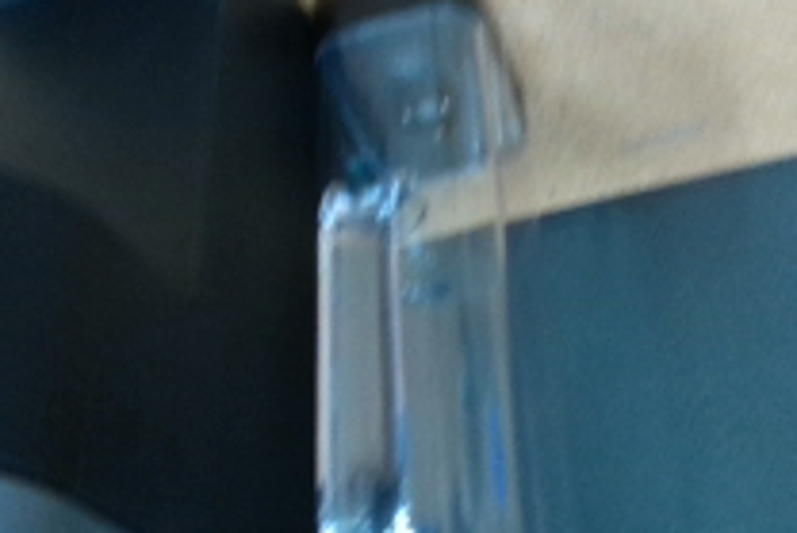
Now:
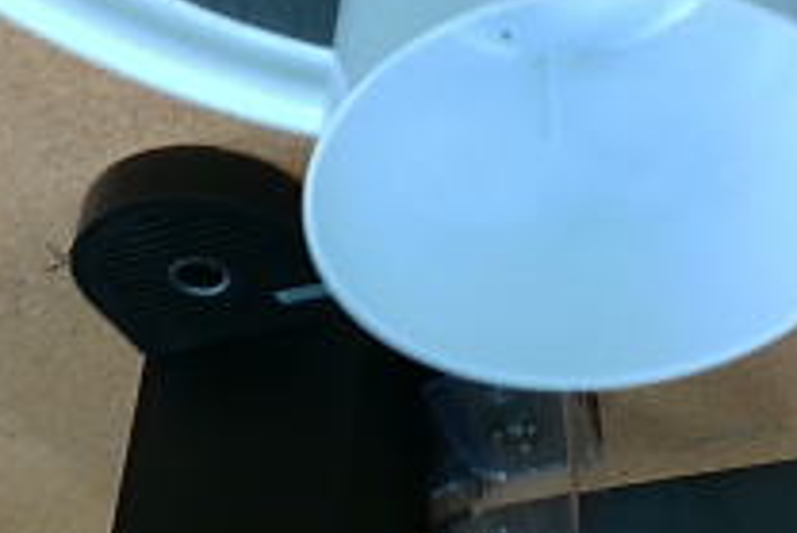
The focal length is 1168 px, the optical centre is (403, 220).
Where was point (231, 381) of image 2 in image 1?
[73, 19]
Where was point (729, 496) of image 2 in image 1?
[670, 213]
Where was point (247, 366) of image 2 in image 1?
[91, 1]
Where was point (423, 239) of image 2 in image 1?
out of view
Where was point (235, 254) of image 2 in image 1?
out of view
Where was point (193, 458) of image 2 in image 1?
[25, 102]
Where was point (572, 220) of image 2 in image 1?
out of view
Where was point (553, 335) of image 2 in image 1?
out of view
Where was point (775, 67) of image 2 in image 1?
out of view
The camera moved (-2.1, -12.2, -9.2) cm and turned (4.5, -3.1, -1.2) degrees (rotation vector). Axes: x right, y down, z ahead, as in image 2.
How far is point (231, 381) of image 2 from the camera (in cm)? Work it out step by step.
In image 1: (73, 19)
Lens distortion: small
With the camera's turn undone = (73, 19) rotated by (-4.5, 3.1, 1.2) degrees = (147, 108)
Shift in y = 108 - 381 = -273 px
Pixels from centre = 108 - 220 = -112 px
Depth = (focal length · move down - pixels from centre · move ahead) / shift = (1168 · (-12.2) - (-112) · (-9.2)) / (-273) = (-14249.6 - 1030.4) / (-273) = -15280 / (-273) = 56.0 cm
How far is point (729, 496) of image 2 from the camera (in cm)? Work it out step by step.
In image 1: (670, 213)
Lens distortion: small
With the camera's turn undone = (670, 213) rotated by (-4.5, 3.1, 1.2) degrees = (737, 312)
Shift in y = 312 - 496 = -184 px
Pixels from centre = 312 - 220 = 92 px
Depth = (focal length · move down - pixels from centre · move ahead) / shift = (1168 · (-12.2) - 92 · (-9.2)) / (-184) = (-14249.6 - (-846.4)) / (-184) = -13403.2 / (-184) = 72.8 cm
